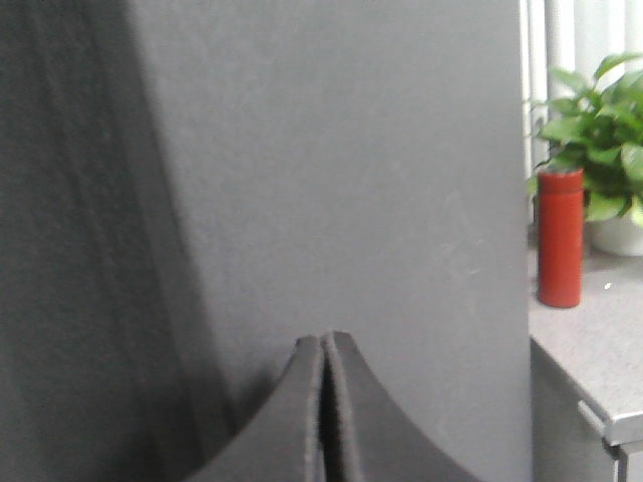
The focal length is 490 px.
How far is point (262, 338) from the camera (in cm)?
13.6
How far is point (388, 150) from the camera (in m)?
0.185
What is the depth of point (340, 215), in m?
0.163
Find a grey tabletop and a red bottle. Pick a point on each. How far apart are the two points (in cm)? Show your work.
Grey tabletop: at (583, 351), depth ≈ 64.4 cm
Red bottle: at (560, 237), depth ≈ 72.4 cm
Difference in the image plane ≈ 14.8 cm
Depth difference = 72.4 - 64.4 = 8.0 cm
Straight-line distance = sqrt(difference in the image plane^2 + depth difference^2) = sqrt(14.8^2 + 8.0^2) = 16.8 cm
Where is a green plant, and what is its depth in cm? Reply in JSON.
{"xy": [598, 131], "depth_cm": 83.7}
